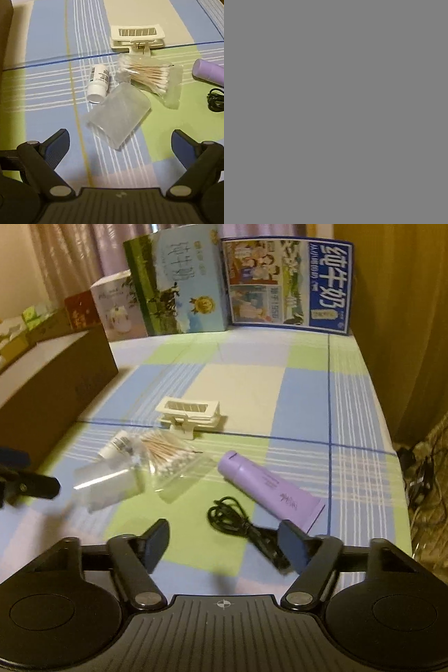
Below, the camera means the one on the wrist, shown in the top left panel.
width of the small white bottle at (98, 83) in scene (m): 0.027
which nearer the small white bottle at (98, 83) vs the white clip at (138, 36): small white bottle
object length the small white bottle at (98, 83) (m): 0.053
the purple tube at (221, 75) depth value (m): 0.290
